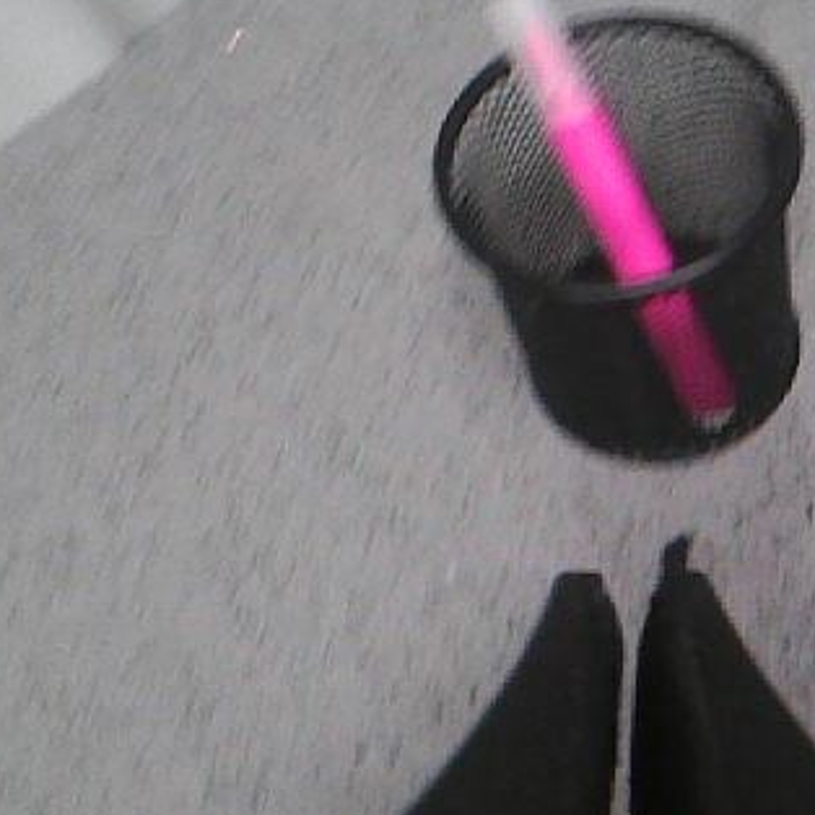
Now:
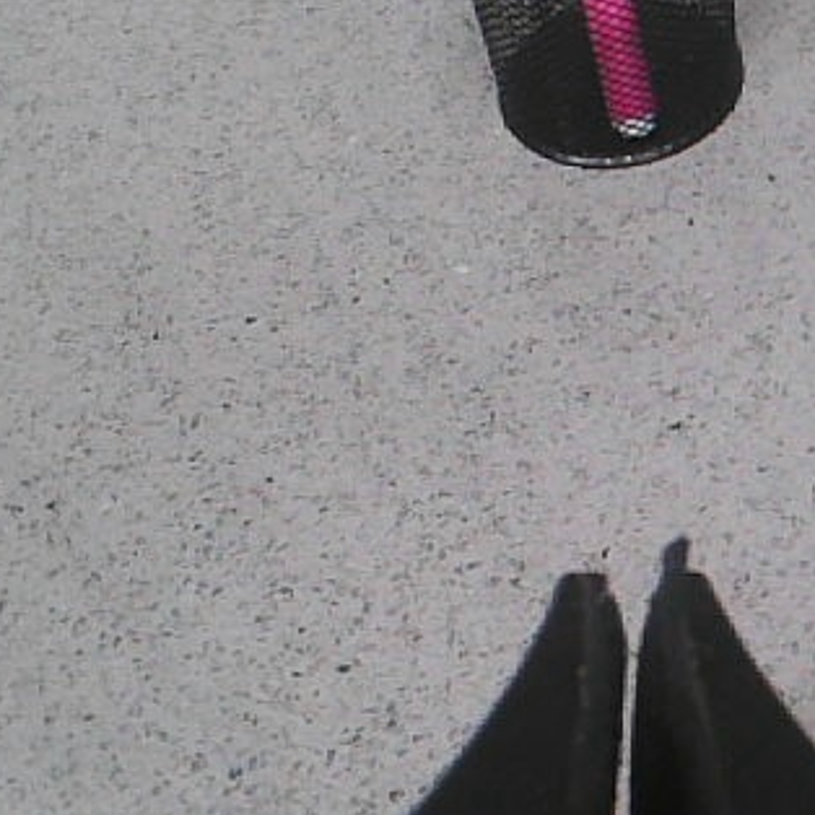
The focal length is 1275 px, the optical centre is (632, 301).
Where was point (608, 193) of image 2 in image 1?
[706, 491]
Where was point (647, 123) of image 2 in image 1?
[728, 413]
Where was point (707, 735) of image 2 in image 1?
on the gripper
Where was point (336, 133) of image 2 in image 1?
[364, 478]
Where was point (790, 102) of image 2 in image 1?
out of view
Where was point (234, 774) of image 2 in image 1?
out of view
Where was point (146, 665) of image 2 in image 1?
out of view
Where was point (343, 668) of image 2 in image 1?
out of view
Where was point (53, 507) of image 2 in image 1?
out of view
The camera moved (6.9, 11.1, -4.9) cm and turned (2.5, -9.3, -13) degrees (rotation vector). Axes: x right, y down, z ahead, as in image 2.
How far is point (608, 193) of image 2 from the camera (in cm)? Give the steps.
In image 1: (706, 491)
Lens distortion: small
Without the rotation = (706, 491) rotated by (-2.5, 9.3, 13) degrees = (864, 588)
Parallax in y = 588 − 193 = 395 px
Pixels from centre = 588 − 301 = 287 px
Depth = (focal length × move down − pixels from centre × move ahead) ÷ parallax = (1275 × 11.1 − 287 × (-4.9)) ÷ 395 = (14152.5 − (-1406.3)) ÷ 395 = 15558.8 ÷ 395 = 39.4 cm
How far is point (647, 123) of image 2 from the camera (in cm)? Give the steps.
In image 1: (728, 413)
Lens distortion: small
Without the rotation = (728, 413) rotated by (-2.5, 9.3, 13) degrees = (905, 516)
Parallax in y = 516 − 123 = 393 px
Pixels from centre = 516 − 301 = 215 px
Depth = (focal length × move down − pixels from centre × move ahead) ÷ parallax = (1275 × 11.1 − 215 × (-4.9)) ÷ 393 = (14152.5 − (-1053.5)) ÷ 393 = 15206 ÷ 393 = 38.7 cm
